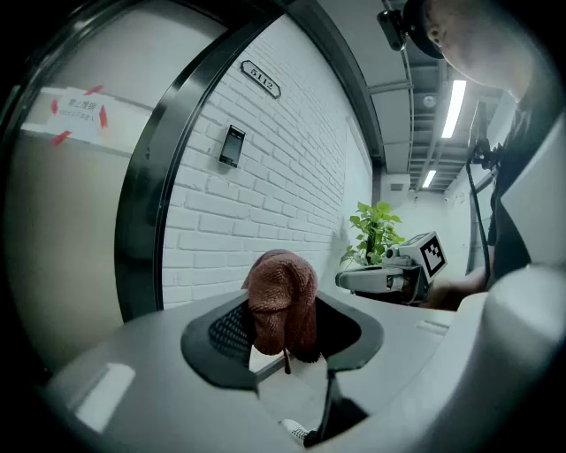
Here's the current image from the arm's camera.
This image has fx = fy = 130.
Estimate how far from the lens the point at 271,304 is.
roughly 0.078 meters
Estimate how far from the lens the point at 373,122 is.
roughly 1.858 meters
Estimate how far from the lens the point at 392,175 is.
roughly 2.912 meters
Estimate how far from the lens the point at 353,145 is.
roughly 1.621 meters
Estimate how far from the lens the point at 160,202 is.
roughly 0.277 meters
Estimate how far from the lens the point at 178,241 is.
roughly 0.349 meters
